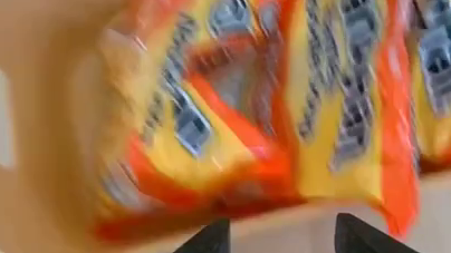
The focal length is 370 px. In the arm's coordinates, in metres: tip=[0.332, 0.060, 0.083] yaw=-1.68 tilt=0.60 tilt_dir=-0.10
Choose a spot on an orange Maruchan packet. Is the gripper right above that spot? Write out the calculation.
Orange Maruchan packet: at (343, 101)
Where the gripper would land: (265, 249)
Gap right in the picture ≈ 0.024 m
Gap up in the picture ≈ 0.047 m
Picture right, in the arm's axes = (cos(yaw), sin(yaw)) = (cos(-1.68), sin(-1.68)) = (-0.109, -0.994)
Picture up, in the arm's axes = (-sin(yaw), cos(yaw)) = (0.994, -0.109)
Move = gap right × picture right + gap up × picture up = 0.024 × (-0.109, -0.994) + 0.047 × (0.994, -0.109) = (0.044, -0.029) m
Target = tip + move = (0.332, 0.060) + (0.044, -0.029) = (0.376, 0.031) m
Length of the move = √(0.044² + (-0.029)²) = 0.053 m
Lined up (within 0.02 m)? 0.053 ≥ 0.02, so no
